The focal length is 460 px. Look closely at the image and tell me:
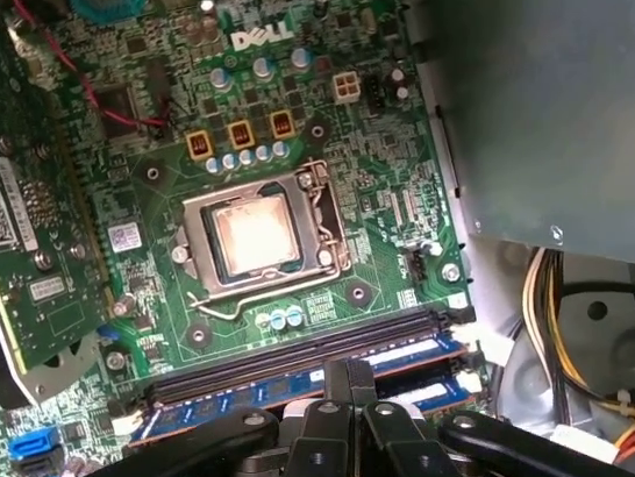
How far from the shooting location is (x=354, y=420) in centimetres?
12.4

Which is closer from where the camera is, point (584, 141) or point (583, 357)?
point (584, 141)

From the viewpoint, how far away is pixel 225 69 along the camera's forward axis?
0.657 feet

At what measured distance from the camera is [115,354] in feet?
0.671

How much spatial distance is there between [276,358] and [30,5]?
17.8 centimetres

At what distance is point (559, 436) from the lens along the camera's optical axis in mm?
196

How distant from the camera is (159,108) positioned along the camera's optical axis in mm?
199

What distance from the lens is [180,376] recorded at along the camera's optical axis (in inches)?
8.07

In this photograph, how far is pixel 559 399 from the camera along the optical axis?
0.215m

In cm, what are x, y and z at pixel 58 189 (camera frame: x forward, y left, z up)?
(17.8, 10.2, 1.9)

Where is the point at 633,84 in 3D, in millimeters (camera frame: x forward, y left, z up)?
(101, -69, 34)

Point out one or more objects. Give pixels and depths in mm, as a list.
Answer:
- motherboard [378, 185]: 208 mm

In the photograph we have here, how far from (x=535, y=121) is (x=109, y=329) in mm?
190

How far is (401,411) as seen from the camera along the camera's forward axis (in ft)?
0.391

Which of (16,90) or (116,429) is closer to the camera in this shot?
(16,90)

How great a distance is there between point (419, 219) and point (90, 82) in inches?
6.20

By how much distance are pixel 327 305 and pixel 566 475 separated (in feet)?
0.429

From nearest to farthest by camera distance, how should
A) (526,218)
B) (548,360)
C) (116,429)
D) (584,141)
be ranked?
(584,141) < (526,218) < (116,429) < (548,360)
